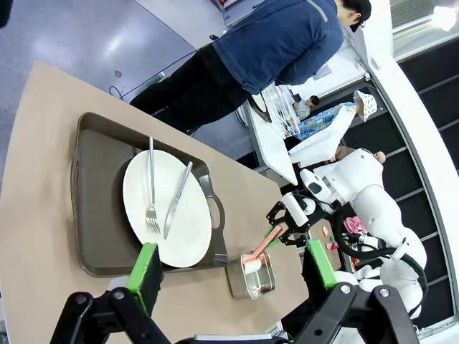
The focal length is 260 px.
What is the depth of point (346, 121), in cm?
196.8
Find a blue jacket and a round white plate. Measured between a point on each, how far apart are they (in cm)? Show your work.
Blue jacket: pixel (281, 44), depth ≈ 96.6 cm
Round white plate: pixel (185, 246), depth ≈ 52.4 cm
Difference in the image plane ≈ 75.2 cm
Depth difference = 96.6 - 52.4 = 44.2 cm
Total distance = √(difference in the image plane² + depth difference²) = √(75.2² + 44.2²) = 87.2 cm
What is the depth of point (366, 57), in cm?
367.4
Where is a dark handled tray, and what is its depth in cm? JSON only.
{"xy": [109, 246], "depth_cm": 38.3}
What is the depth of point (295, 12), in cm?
89.4
